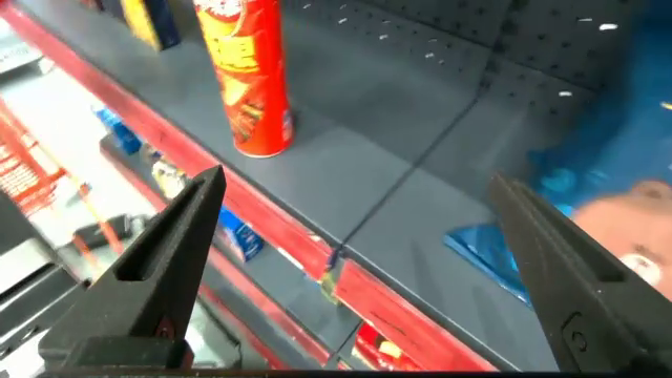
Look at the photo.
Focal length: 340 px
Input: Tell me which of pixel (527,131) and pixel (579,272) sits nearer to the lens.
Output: Pixel (579,272) is closer.
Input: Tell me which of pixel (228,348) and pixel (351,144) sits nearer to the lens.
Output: Pixel (351,144) is closer.
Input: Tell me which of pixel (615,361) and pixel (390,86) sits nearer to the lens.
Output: Pixel (615,361) is closer.
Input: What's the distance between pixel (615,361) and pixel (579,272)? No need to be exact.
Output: About 0.02 m.
